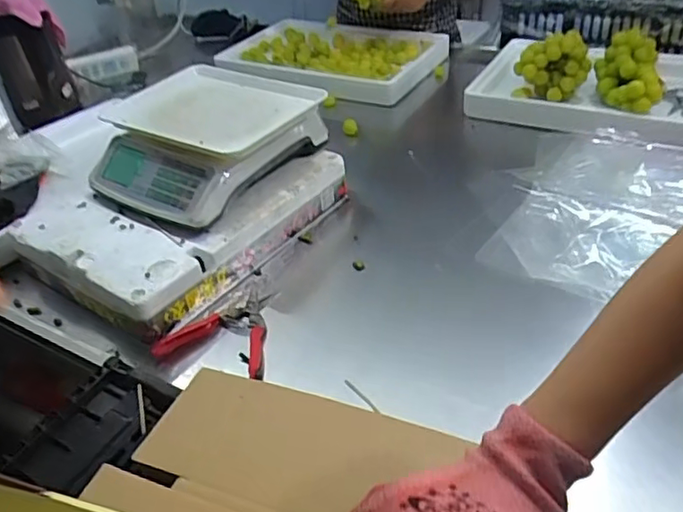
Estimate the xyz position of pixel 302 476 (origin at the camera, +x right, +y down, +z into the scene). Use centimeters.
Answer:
(-2.9, 16.5, 44.0)

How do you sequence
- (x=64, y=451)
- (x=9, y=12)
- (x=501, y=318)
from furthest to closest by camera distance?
(x=9, y=12) → (x=501, y=318) → (x=64, y=451)

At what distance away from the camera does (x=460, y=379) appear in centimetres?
65.0

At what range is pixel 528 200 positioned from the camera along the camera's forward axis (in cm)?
87.9

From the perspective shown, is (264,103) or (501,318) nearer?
(501,318)

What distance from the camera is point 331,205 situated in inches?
35.88

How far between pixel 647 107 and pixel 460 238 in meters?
0.42

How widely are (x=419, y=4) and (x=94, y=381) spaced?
1163mm

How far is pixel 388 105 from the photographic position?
1.25m

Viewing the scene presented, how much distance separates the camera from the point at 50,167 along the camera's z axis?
105.7cm

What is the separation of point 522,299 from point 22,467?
567 millimetres

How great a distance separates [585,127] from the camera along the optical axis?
101.4 cm

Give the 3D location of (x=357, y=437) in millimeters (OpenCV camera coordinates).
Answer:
(13, 143, 463)

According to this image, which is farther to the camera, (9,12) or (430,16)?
(430,16)

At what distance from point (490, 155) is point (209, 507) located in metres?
0.87

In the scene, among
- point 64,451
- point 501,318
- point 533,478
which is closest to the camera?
point 533,478

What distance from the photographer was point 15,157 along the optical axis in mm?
1047

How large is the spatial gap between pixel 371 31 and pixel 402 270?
90.6 cm

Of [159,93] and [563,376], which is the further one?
[159,93]

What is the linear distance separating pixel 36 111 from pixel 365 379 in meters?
1.09

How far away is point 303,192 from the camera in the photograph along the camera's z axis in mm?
846

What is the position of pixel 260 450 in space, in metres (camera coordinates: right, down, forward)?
(-0.063, 0.152, 0.459)

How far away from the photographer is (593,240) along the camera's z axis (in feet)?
2.50
